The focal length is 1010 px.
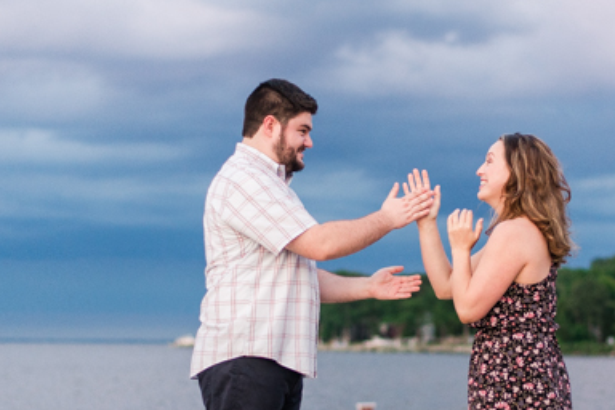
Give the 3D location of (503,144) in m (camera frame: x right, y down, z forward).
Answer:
(0.92, -0.28, 4.71)

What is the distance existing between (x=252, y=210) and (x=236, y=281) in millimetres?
359

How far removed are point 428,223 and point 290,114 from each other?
2.86ft

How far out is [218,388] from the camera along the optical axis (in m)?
4.61

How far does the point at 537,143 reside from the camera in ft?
15.3

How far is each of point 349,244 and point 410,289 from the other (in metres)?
0.63

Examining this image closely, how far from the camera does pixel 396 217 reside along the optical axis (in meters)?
4.51

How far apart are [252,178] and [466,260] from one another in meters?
1.06

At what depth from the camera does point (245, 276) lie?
4.75m

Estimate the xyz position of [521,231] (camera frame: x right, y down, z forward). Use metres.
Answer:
(0.97, 0.12, 4.53)

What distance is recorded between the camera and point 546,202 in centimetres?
457

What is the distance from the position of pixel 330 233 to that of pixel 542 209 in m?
0.98

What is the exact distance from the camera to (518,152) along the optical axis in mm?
4654

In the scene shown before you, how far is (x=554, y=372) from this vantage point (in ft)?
14.9

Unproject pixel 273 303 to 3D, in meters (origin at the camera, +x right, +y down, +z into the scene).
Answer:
(-0.16, 0.46, 4.67)

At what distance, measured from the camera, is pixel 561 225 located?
4570 millimetres

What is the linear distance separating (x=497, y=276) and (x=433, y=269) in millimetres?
320

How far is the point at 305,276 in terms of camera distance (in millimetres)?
4769
